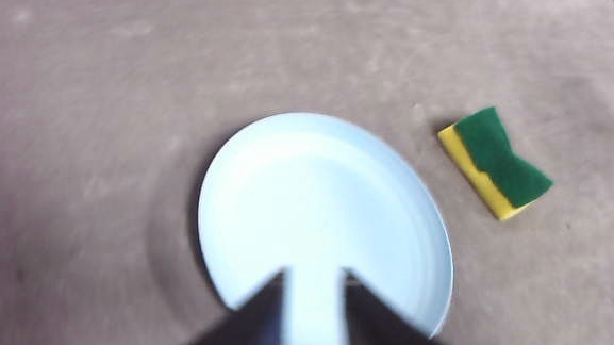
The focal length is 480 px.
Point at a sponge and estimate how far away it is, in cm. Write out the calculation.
Pixel: (509, 184)
Edges: (464, 119), (528, 205)
Apparent span = √((528 − 464)² + (205 − 119)²) = 107 px
Physical span ≈ 9.9 cm
Depth = focal length × physical span ÷ apparent span = 480 × 9.9 ÷ 107 = 44.4 cm
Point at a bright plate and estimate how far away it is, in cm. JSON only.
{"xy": [308, 195], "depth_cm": 38.0}
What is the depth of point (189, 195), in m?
0.34
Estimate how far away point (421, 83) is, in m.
0.53
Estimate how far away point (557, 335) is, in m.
0.42
